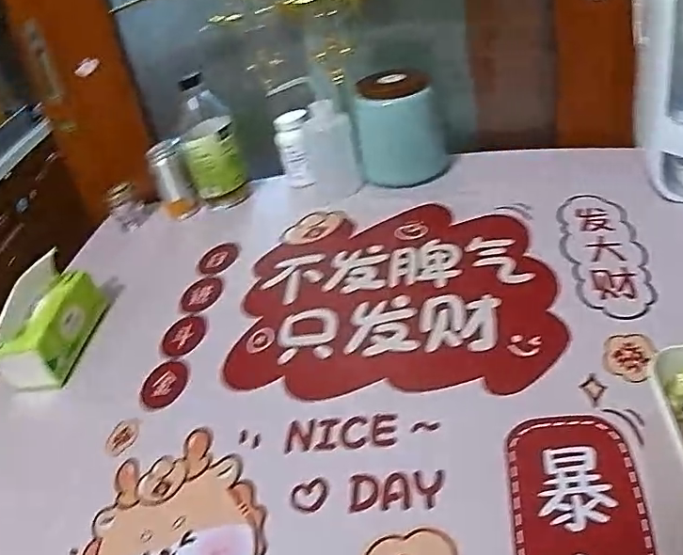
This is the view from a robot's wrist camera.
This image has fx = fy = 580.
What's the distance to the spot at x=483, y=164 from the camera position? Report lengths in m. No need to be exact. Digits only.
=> 0.76
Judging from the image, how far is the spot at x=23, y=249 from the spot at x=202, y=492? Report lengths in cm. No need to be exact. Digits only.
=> 150
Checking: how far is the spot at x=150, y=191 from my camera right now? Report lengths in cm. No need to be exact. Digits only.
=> 87
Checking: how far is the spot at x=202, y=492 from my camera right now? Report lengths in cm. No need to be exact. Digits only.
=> 44
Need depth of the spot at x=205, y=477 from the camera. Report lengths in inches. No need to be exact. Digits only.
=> 18
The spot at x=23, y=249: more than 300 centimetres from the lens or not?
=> No.
